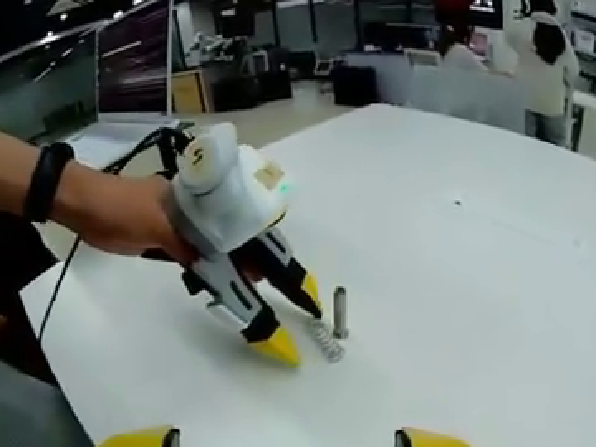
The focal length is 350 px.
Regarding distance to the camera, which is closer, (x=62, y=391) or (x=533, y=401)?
(x=533, y=401)

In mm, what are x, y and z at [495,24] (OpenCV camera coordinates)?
(1801, -1912, 2466)

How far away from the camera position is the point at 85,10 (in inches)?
162.68

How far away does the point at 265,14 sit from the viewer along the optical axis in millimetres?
4968

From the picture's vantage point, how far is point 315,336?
0.332 meters

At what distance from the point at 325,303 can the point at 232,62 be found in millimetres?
5329

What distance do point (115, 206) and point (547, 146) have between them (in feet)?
3.526

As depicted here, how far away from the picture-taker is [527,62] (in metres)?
1.848

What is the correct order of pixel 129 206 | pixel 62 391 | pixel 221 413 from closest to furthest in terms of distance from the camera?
1. pixel 129 206
2. pixel 221 413
3. pixel 62 391

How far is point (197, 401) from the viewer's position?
0.276m

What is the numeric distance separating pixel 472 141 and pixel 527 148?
0.548 feet

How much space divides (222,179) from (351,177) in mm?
484

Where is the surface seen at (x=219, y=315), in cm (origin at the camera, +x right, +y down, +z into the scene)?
(-6.0, 6.9, 25.5)

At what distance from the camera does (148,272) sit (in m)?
0.454

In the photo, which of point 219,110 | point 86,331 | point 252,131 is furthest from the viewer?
point 219,110

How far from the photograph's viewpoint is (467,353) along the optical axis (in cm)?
29.3

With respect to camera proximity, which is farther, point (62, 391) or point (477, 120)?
point (477, 120)

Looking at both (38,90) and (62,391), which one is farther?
(38,90)

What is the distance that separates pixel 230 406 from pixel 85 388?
0.551 feet

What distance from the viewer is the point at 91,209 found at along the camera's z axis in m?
0.215

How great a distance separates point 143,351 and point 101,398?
7.0cm

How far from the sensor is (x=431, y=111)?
118.6cm

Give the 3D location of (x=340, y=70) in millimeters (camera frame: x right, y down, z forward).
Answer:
(574, -2064, 4366)
